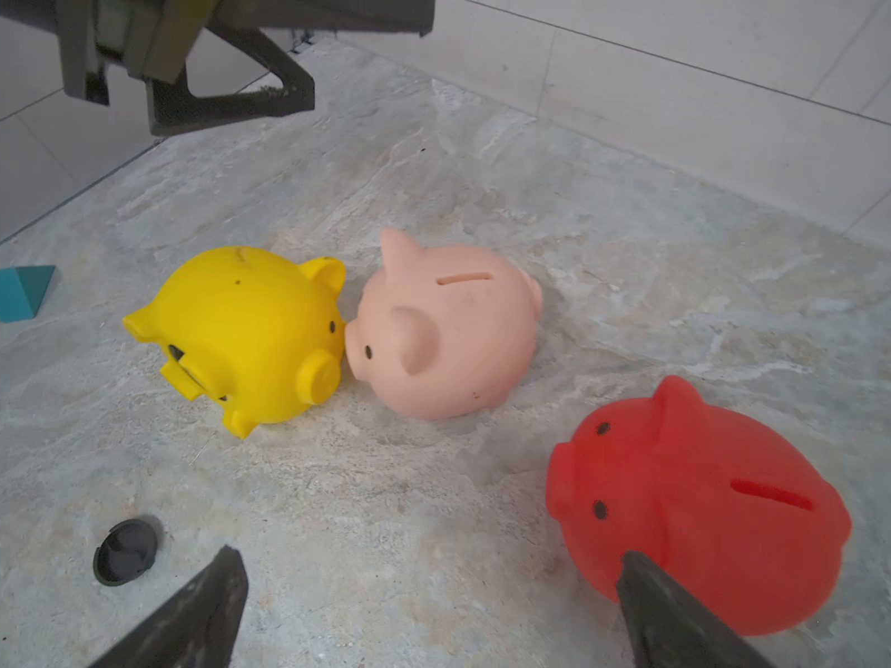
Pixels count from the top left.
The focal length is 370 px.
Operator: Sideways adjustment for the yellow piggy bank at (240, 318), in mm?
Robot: 108 mm to the left
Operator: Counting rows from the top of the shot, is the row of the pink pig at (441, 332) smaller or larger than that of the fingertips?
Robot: smaller
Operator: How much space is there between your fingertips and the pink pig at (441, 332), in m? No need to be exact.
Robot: about 0.13 m
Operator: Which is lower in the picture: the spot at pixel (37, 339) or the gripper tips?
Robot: the gripper tips
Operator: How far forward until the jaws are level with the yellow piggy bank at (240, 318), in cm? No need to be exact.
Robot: about 13 cm
